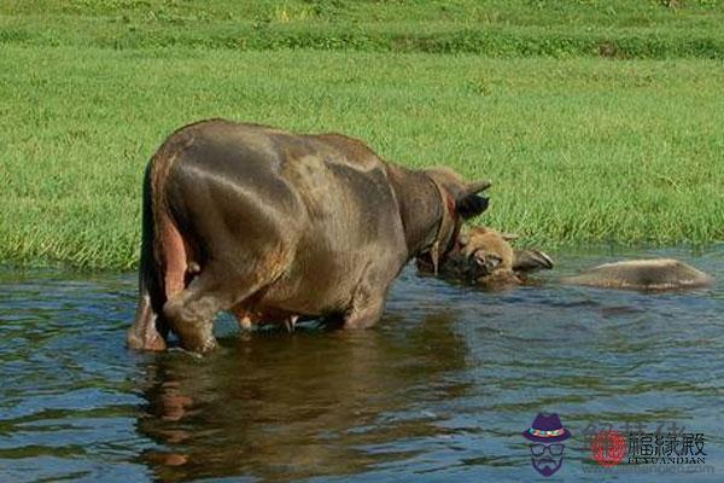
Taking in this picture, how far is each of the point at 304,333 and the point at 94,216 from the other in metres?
5.93

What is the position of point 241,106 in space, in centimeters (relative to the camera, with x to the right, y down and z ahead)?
(-163, -183, 3763)

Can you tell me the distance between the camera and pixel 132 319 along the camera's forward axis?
16.8 metres

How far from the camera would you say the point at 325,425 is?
40.3 feet

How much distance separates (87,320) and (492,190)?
30.8 ft

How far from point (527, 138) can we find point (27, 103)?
24.1 feet

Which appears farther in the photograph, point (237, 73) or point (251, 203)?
point (237, 73)

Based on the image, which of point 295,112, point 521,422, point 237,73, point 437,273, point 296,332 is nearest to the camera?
point 521,422

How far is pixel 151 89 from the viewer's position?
40.6m

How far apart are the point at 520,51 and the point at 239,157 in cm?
4580

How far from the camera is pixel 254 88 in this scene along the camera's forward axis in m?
41.5

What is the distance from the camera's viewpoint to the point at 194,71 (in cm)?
4580

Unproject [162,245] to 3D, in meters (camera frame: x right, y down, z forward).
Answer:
(-1.03, 0.02, 14.34)

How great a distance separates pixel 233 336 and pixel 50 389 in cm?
293

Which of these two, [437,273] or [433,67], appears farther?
[433,67]

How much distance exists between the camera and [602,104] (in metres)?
40.6

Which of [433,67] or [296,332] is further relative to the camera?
[433,67]

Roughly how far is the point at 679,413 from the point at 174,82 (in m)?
30.2

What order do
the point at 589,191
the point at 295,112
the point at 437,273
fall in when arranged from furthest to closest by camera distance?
the point at 295,112 > the point at 589,191 > the point at 437,273

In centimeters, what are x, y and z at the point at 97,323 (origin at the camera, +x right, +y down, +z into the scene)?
(-157, 48, 1647)

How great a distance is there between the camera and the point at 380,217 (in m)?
16.1

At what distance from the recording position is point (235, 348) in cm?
1558

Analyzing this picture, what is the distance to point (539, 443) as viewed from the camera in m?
11.9
